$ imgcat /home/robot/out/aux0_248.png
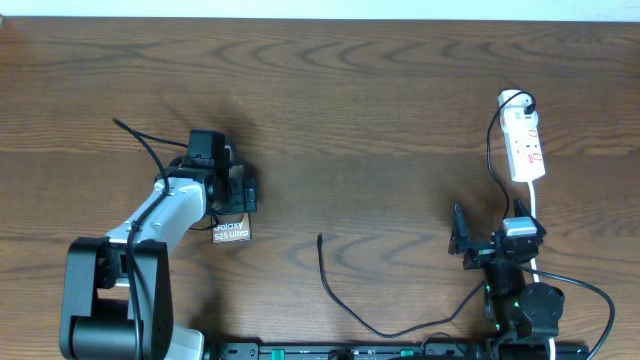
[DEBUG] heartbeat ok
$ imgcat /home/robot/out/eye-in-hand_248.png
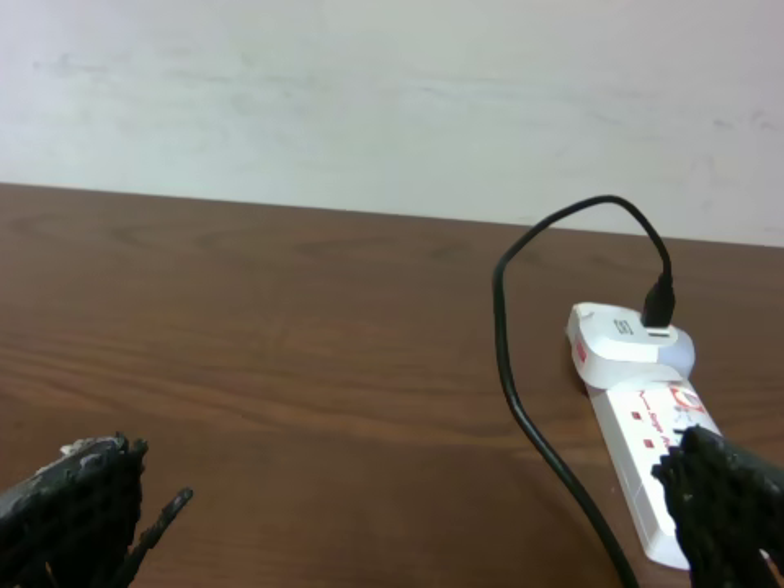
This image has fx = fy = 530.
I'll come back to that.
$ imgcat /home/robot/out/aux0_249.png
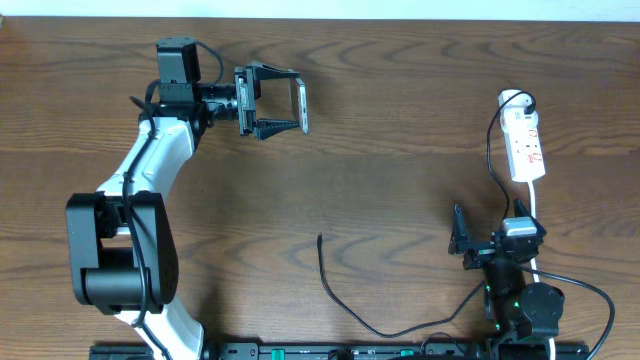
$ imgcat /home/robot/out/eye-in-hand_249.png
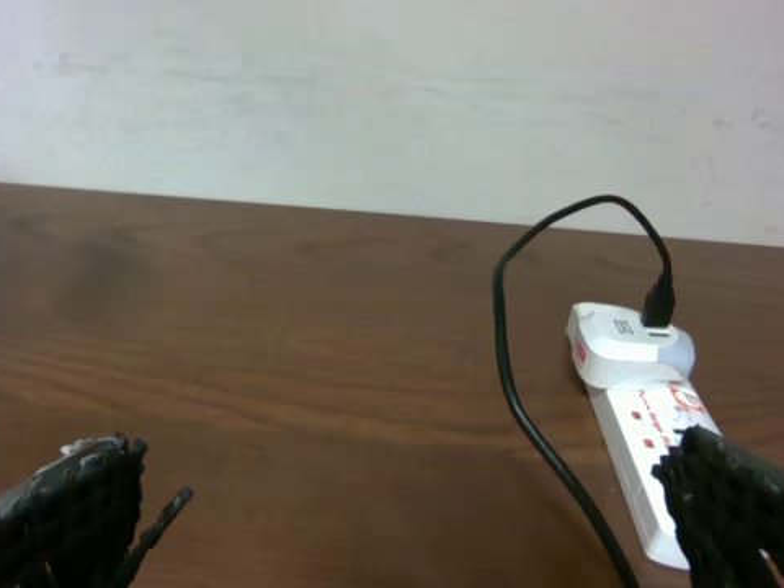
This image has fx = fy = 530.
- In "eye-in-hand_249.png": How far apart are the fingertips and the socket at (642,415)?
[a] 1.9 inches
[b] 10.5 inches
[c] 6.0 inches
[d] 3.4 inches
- b
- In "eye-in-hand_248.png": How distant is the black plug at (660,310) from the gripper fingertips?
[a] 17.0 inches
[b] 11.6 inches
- b
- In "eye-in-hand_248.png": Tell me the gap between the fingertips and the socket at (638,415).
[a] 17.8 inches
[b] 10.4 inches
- b
